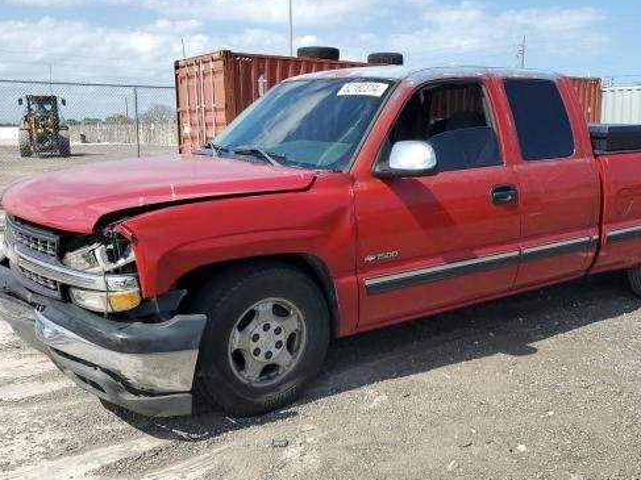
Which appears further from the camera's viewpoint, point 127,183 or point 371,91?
point 371,91

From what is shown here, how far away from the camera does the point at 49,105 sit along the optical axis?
36662 millimetres

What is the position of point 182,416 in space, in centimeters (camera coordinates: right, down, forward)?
(-75, 96, 387)

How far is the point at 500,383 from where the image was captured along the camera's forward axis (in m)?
4.34

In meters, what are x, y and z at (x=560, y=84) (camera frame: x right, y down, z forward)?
(1.79, -1.16, 5.22)

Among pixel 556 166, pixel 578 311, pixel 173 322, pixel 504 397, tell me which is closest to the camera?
pixel 173 322

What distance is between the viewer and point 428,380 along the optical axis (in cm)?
438

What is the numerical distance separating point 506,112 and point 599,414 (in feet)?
6.82

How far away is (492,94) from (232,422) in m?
2.73

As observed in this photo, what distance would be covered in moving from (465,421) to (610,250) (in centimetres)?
233

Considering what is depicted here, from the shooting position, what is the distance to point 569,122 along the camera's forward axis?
16.8 ft

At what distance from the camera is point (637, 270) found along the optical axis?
5.92m

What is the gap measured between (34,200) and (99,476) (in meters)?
1.47

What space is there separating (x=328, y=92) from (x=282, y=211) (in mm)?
1249

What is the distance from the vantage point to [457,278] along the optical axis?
4512mm

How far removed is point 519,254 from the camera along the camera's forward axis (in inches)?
189

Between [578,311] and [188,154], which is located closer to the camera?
[188,154]

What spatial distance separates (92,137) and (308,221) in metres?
61.6

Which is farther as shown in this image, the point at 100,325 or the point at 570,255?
the point at 570,255

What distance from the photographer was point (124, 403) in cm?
350

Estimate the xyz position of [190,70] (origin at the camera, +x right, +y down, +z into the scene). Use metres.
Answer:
(-2.45, -3.20, 13.56)

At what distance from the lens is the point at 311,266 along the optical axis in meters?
3.99

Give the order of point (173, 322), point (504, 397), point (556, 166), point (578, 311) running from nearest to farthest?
point (173, 322), point (504, 397), point (556, 166), point (578, 311)
